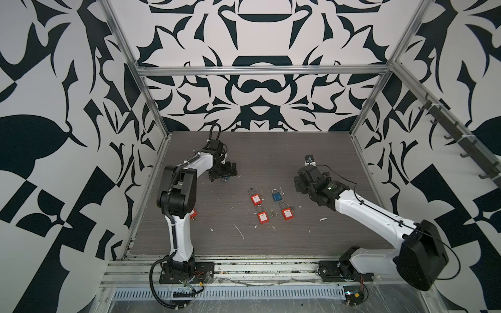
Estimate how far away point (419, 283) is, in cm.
42.5
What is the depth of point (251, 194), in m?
0.962
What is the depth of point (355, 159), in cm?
114.2
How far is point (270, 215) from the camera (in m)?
0.901
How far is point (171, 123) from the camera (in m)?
1.234
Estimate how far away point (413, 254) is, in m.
0.402
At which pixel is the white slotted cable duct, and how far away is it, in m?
(308, 291), 0.718 m
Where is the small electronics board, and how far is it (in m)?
(352, 293), 0.722 m
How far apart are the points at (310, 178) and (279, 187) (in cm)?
36.4
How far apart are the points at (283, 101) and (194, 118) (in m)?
0.543
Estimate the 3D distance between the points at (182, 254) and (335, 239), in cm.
60.7
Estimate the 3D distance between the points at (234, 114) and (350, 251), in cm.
87.7
